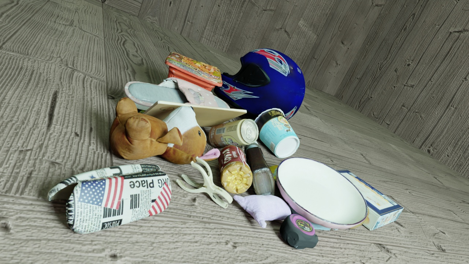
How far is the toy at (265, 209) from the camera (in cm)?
60.4
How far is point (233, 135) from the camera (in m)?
0.751
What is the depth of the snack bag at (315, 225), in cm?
71.7
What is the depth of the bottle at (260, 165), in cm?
73.0
